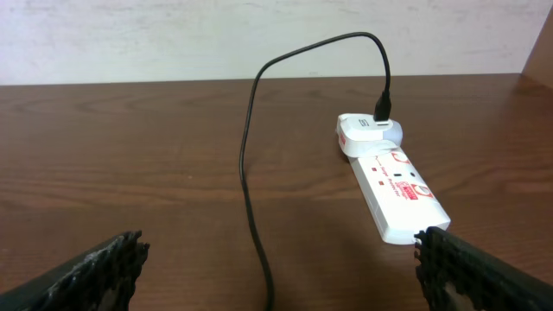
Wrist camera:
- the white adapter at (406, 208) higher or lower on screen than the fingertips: higher
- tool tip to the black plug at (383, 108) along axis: 0.240 m
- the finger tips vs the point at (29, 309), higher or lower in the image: higher
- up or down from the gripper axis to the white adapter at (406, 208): down
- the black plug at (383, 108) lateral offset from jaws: right 0.123 m
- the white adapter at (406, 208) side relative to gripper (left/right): right
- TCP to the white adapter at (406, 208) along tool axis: 0.144 m
